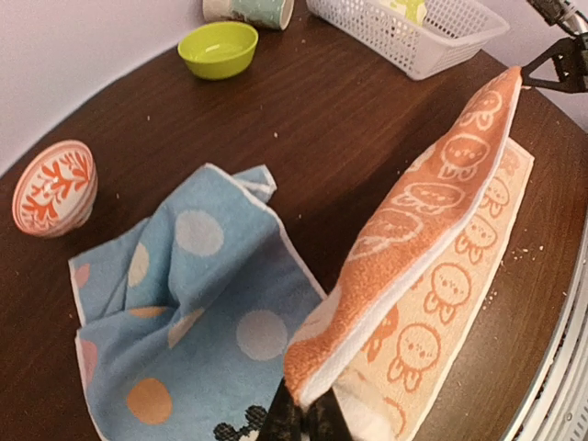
How far does pixel (128, 30) lie from the point of view of this shot? (in cm) Tell me briefly. Estimated at 37.2 cm.
Distance from camera: which is greater, pixel (227, 390) or pixel (119, 65)? Answer in a sentence. It's pixel (119, 65).
How far is pixel (143, 89) away from pixel (59, 180)? (in cm) Tell me briefly. roughly 18.9 cm
Tell me the distance from the viewpoint to pixel (548, 203). (in cm) Tell me briefly. 34.5 cm or so.
